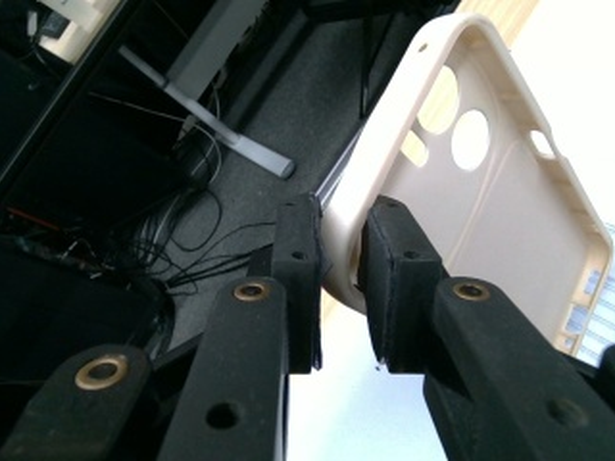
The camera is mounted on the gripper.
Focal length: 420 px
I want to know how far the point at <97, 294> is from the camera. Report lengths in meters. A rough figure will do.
around 1.34 m

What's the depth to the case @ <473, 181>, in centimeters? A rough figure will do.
around 16 cm

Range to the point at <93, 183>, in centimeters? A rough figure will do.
around 155 cm

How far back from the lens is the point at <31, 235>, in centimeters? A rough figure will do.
around 154 cm

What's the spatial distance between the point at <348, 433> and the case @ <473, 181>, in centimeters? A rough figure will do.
around 23 cm

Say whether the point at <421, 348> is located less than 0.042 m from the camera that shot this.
no

